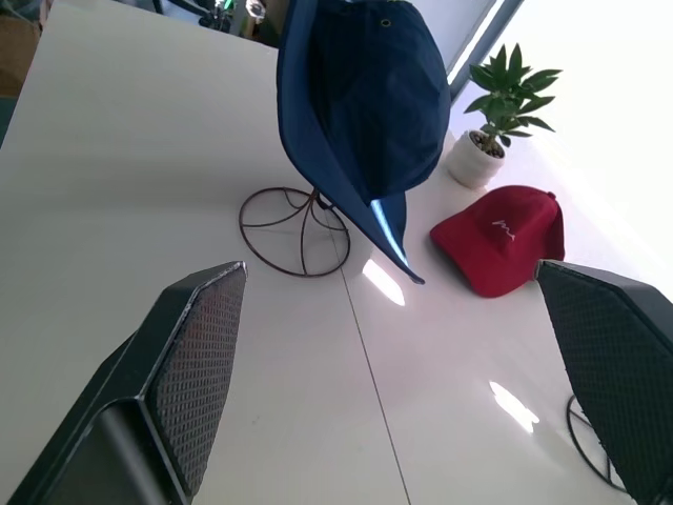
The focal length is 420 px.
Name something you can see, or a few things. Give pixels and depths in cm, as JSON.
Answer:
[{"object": "red cap", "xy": [498, 237], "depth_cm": 67.7}, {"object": "small potted plant", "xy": [494, 122], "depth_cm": 80.3}]

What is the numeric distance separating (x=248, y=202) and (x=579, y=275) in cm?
50.1

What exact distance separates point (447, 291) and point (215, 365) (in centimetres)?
56.4

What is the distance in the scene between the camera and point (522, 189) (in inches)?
29.22

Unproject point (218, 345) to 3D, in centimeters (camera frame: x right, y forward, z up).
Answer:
(-2.3, 8.4, -1.9)

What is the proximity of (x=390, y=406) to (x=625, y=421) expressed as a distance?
1.315 ft

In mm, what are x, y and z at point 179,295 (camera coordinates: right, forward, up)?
(-28, 76, -8)

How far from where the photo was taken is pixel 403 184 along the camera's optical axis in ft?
1.29

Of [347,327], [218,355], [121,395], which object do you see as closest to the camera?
[121,395]

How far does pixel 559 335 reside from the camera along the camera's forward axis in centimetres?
9.4

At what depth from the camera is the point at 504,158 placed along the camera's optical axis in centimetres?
84.3

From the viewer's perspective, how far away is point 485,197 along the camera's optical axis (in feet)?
2.46

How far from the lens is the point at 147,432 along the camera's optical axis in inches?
2.38

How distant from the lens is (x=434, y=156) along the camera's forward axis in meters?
0.40

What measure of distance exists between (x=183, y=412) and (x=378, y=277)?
20.05 inches

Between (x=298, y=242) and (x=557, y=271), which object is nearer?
(x=557, y=271)

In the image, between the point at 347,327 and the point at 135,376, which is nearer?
the point at 135,376

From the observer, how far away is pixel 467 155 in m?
0.84
